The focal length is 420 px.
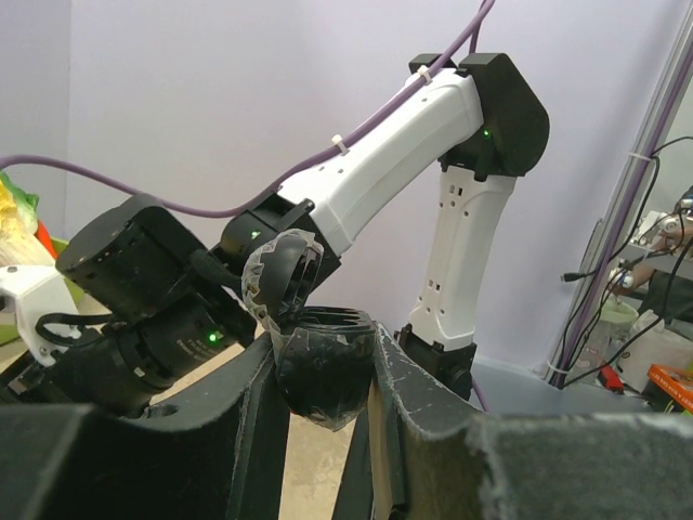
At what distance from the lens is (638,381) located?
2.587 ft

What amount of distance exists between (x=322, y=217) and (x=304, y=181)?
0.131 feet

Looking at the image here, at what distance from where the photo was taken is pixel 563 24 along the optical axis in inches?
25.17

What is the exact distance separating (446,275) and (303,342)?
34.2 centimetres

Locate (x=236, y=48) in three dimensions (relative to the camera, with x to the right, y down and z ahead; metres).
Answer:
(-0.205, -0.376, 0.733)

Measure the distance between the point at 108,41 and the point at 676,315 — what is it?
3.768 ft

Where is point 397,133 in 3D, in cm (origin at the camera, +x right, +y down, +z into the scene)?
(3.4, -9.9, 32.3)

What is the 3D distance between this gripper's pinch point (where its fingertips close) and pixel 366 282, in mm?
657

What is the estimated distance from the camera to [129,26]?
0.75m

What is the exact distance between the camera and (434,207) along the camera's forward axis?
29.48 inches

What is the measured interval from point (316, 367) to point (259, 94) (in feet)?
2.40

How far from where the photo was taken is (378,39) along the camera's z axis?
2.264ft

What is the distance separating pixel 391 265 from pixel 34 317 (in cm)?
58.8

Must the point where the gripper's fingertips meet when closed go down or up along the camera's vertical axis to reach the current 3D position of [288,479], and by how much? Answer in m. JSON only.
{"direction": "down", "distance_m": 0.197}

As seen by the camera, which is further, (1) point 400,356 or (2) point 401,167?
(2) point 401,167

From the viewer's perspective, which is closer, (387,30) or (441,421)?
(441,421)

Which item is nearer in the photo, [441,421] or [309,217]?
[441,421]

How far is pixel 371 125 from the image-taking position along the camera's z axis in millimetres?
339

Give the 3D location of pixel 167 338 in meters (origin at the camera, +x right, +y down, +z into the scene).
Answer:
(-0.123, 0.050, 0.278)

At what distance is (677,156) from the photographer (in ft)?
2.19

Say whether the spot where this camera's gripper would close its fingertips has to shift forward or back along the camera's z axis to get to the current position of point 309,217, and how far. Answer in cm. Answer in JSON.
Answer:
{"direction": "forward", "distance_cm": 14.8}

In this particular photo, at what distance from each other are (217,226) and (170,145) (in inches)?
6.91

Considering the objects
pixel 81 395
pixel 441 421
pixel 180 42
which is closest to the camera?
pixel 441 421

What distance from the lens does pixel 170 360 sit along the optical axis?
282mm

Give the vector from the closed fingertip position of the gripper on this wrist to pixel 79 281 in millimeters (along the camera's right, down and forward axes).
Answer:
(-149, -14, 92)

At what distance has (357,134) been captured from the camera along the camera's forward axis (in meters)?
0.34

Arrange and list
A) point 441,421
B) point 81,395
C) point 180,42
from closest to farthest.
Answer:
point 441,421 → point 81,395 → point 180,42
